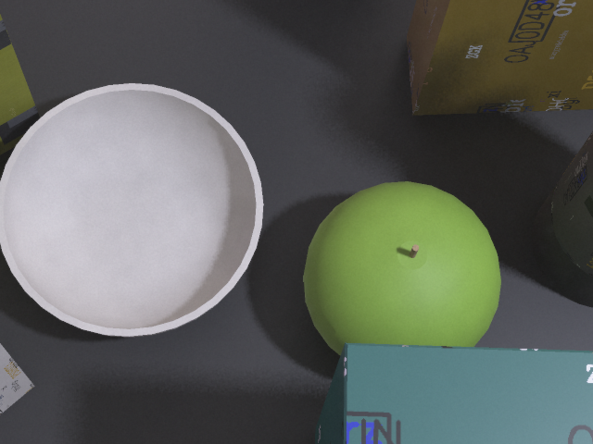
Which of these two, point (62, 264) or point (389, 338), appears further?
point (62, 264)

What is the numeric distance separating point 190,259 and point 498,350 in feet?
0.694

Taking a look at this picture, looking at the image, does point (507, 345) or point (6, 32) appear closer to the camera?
point (6, 32)

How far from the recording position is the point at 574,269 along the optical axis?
56.5 cm

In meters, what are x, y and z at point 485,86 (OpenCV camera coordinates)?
(0.082, -0.059, 0.591)

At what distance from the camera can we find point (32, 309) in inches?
23.10

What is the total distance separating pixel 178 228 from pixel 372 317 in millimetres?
113

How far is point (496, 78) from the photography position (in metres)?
0.583

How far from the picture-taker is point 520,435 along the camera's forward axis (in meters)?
0.403

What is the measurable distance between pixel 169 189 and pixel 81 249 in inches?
1.84

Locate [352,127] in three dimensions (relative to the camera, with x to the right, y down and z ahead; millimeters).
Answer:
(25, -43, 617)

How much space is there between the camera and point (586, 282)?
569mm

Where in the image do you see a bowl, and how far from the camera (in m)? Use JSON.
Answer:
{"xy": [130, 210], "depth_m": 0.597}

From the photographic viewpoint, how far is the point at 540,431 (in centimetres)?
40.4

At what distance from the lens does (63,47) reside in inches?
24.54

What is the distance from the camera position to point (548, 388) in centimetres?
40.8

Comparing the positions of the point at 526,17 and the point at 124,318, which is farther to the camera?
the point at 124,318

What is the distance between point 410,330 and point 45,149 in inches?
7.08
